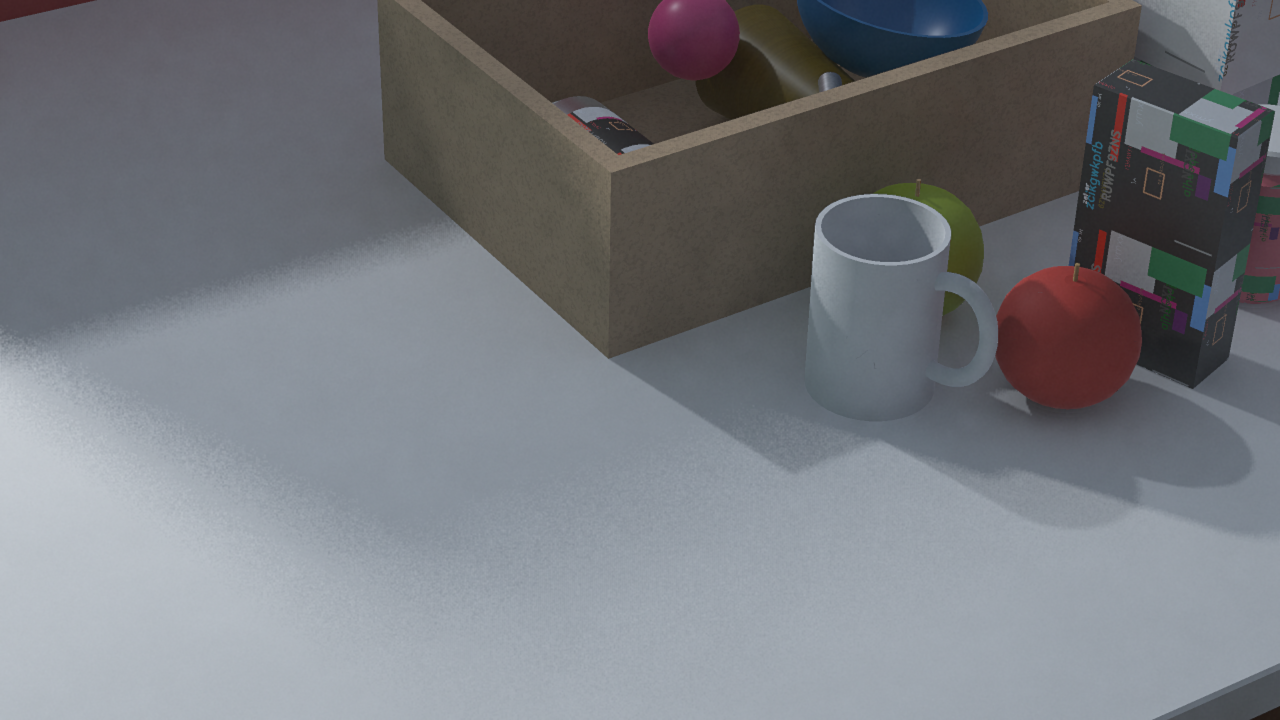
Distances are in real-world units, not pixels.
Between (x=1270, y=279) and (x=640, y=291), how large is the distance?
0.367 m

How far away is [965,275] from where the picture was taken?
1374 millimetres

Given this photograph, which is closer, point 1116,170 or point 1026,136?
point 1116,170

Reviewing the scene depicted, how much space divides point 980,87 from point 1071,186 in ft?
0.415

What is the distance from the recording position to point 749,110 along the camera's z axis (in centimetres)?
153.5

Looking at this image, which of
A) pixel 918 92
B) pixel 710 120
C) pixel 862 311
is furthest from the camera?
pixel 710 120

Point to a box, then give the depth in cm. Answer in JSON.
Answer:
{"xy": [1172, 209], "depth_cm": 131.7}

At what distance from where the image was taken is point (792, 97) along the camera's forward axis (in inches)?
59.29

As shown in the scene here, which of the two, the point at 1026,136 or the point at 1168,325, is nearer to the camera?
the point at 1168,325

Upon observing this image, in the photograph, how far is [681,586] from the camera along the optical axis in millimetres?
1214

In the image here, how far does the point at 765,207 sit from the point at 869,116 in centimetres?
8.0

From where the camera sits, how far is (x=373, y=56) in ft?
5.460

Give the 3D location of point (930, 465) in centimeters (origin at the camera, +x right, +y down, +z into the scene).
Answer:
(15.3, 5.6, 129.9)

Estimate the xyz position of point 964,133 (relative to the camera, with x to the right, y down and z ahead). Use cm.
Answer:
(19.1, -13.3, 144.9)

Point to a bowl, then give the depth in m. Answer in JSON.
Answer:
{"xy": [887, 45], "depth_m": 1.483}

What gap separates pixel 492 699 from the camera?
1144 millimetres

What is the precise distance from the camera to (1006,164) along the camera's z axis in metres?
1.484

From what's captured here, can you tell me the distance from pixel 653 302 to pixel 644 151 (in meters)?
0.093

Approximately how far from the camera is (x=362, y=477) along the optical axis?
4.202 feet
